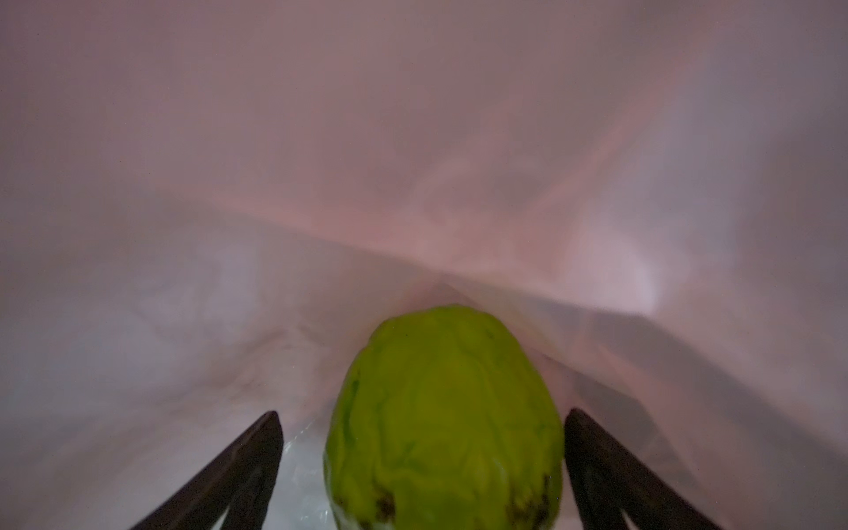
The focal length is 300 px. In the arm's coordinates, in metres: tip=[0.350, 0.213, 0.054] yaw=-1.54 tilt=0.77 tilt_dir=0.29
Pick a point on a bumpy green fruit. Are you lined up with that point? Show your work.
Bumpy green fruit: at (443, 453)
Going straight down, the gripper lands at: (415, 427)
Offset right in the picture: about 0.012 m
Offset up in the picture: about -0.001 m
Picture right, in the arm's axes = (cos(yaw), sin(yaw)) = (cos(-1.54), sin(-1.54)) = (0.031, -1.000)
Picture up, in the arm's axes = (-sin(yaw), cos(yaw)) = (1.000, 0.031)
Move = offset right * picture right + offset up * picture up = 0.012 * (0.031, -1.000) + (-0.001) * (1.000, 0.031) = (-0.001, -0.012) m
Target = tip + move = (0.350, 0.213) + (-0.001, -0.012) = (0.349, 0.201) m
Distance to move = sqrt((-0.001)^2 + (-0.012)^2) = 0.012 m
Lined up (within 0.02 m)? 0.012 < 0.02, so yes
